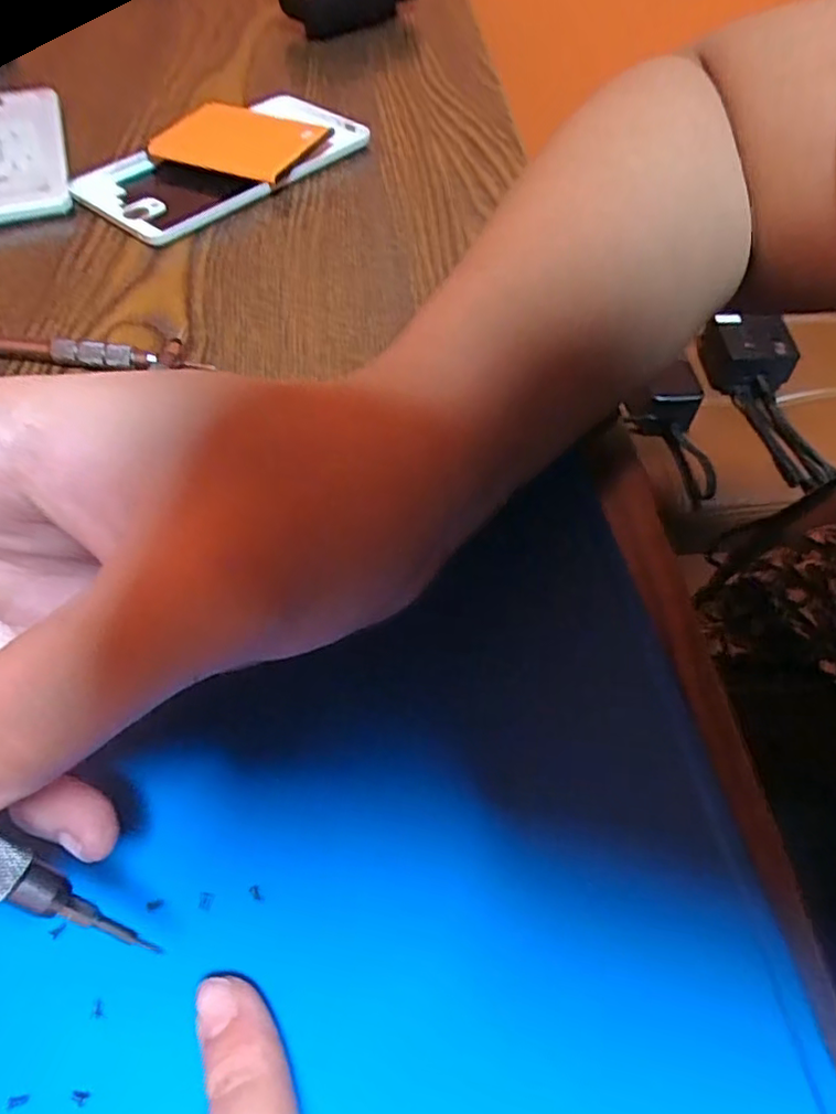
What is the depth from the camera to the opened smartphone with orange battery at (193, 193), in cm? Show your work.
Edges: (102, 217), (346, 117)
Actual size parallel to the image plane ≈ 14.3 cm
Size in pixels = √((346 − 102)² + (217 − 117)²) = 264 px
Focal length ≈ 670 px
Distance from the camera = focal length × actual size ÷ size in pixels = 670 × 14.3 ÷ 264 = 36.3 cm
